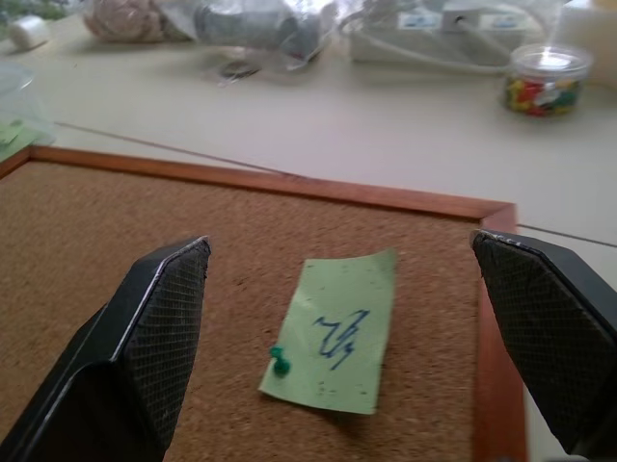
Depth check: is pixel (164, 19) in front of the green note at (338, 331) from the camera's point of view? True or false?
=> False.
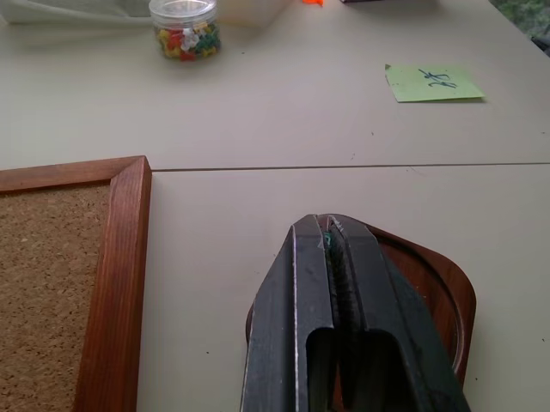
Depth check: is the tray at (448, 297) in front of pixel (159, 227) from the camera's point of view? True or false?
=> True.
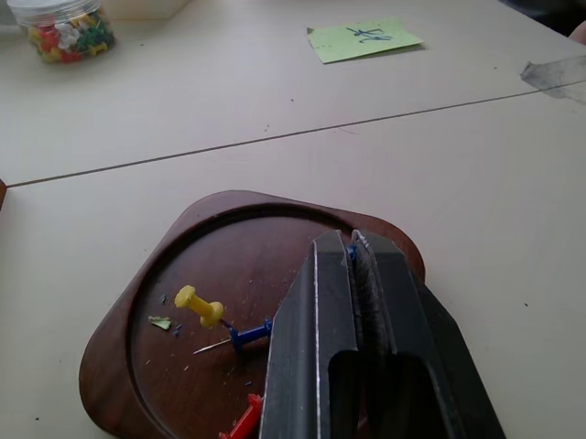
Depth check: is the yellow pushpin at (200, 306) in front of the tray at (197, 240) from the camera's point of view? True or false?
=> True.
